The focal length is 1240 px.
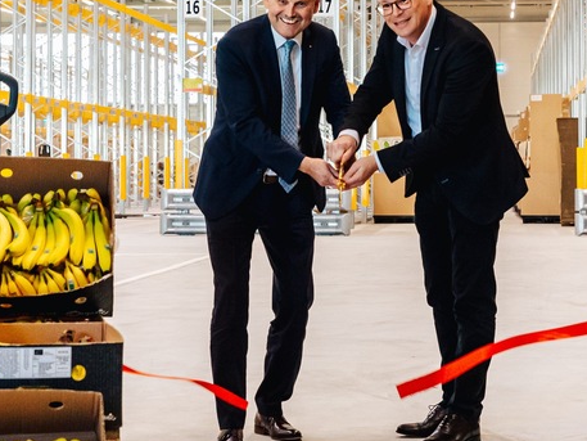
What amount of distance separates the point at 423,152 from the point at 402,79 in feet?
1.46

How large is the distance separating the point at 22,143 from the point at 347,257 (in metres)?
11.1

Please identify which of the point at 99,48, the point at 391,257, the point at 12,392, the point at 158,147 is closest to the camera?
the point at 12,392

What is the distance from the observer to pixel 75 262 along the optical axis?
12.3 ft

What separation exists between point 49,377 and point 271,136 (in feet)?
4.66

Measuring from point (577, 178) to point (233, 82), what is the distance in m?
14.5

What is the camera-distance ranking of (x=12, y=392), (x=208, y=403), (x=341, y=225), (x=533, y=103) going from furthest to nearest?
(x=533, y=103)
(x=341, y=225)
(x=208, y=403)
(x=12, y=392)

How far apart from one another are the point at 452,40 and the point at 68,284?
1.65 meters

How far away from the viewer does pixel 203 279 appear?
438 inches

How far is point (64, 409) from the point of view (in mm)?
3002

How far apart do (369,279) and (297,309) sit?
6449 mm

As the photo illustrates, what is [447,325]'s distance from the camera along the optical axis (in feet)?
15.3

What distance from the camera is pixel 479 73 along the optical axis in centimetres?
435

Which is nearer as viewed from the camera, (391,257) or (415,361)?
(415,361)

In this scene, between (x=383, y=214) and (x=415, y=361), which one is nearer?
(x=415, y=361)

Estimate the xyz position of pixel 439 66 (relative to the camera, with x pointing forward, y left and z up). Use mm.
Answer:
(4410, -528, 556)

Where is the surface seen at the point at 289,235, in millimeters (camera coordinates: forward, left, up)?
(4476, 12, -54)

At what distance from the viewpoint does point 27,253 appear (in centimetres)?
371

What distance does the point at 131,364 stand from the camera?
6.54 meters

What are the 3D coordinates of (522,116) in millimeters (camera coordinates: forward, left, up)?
(24904, -4662, 2118)

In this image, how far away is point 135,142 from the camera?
107 ft

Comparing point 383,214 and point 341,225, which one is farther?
point 383,214

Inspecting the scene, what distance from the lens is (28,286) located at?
3690 mm
